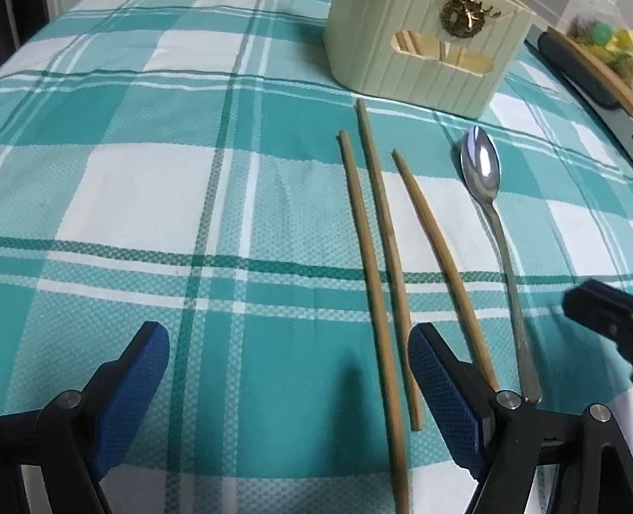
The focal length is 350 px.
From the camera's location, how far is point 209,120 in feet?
0.697

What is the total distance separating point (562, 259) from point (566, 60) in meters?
0.550

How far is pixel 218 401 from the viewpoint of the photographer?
12.7 cm

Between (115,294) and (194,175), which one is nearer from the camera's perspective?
(115,294)

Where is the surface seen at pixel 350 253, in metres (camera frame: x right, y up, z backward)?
(0.018, 0.002, -0.180)

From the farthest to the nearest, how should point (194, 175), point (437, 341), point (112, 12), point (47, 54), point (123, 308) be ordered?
point (112, 12) > point (47, 54) > point (194, 175) > point (123, 308) > point (437, 341)

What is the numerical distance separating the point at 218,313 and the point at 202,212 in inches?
2.21

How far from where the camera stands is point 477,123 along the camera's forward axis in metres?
0.297

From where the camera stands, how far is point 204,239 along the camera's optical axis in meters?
0.165

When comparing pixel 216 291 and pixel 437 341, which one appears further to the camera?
pixel 216 291

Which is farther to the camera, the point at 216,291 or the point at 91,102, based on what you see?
the point at 91,102

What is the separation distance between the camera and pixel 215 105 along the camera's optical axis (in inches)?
8.71

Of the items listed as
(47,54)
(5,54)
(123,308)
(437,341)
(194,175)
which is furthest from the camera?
(5,54)

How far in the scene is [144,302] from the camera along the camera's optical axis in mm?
141

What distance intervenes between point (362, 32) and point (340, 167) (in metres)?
0.116

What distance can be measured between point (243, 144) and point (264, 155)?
1.6 centimetres

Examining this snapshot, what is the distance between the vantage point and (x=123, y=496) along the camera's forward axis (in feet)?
0.315

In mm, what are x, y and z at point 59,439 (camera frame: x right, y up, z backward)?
(-53, -41, -54)

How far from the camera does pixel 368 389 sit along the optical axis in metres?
0.144

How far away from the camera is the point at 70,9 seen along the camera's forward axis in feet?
0.951

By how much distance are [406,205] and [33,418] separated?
20.5cm

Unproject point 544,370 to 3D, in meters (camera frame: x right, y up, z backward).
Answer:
(0.133, -0.067, -0.167)

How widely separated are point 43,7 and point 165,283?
76.0cm
